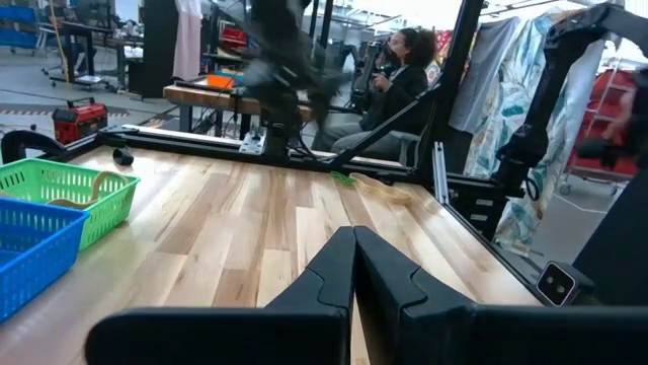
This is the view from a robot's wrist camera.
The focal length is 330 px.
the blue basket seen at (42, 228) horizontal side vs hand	Left
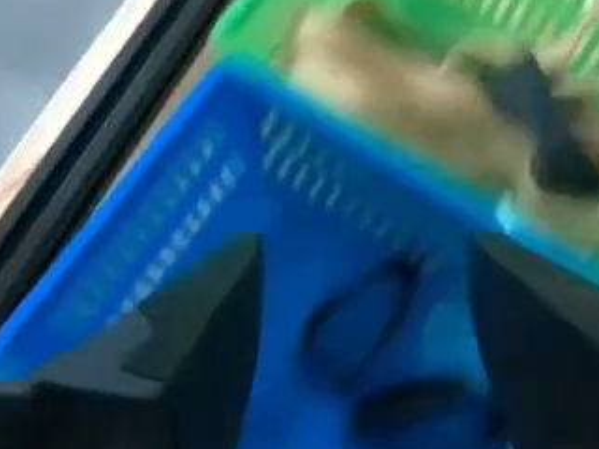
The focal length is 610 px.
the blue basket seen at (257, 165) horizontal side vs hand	Left
